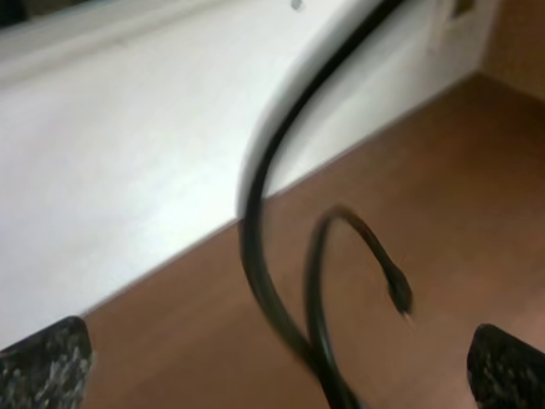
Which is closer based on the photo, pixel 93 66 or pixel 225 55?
pixel 93 66

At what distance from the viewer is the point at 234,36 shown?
507 mm

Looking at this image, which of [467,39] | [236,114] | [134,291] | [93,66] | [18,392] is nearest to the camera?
[18,392]

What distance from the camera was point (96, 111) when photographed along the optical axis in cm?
45.7

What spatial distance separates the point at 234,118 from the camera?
23.09 inches

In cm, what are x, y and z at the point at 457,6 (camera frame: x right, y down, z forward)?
(35.8, -38.2, 75.7)

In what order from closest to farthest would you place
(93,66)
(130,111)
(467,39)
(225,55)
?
(93,66)
(130,111)
(225,55)
(467,39)

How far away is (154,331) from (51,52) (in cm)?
39.3

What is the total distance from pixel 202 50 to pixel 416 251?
1.464ft

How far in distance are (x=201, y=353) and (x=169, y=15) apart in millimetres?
439

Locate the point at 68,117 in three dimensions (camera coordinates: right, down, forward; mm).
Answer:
(-221, -94, 443)

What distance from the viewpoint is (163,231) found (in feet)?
2.084

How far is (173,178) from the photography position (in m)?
0.584

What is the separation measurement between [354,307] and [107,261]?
371 mm

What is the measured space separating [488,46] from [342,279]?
714 mm

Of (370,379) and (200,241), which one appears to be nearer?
(370,379)

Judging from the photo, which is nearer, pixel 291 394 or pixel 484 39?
pixel 291 394

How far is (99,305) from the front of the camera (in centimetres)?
63.8

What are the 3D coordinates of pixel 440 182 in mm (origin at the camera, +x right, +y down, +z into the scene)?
(318, -42, 751)

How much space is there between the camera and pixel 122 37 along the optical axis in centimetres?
43.2

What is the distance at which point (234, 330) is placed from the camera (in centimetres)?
59.3

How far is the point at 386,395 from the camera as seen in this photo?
0.515 m

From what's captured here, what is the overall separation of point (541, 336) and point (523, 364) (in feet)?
1.948
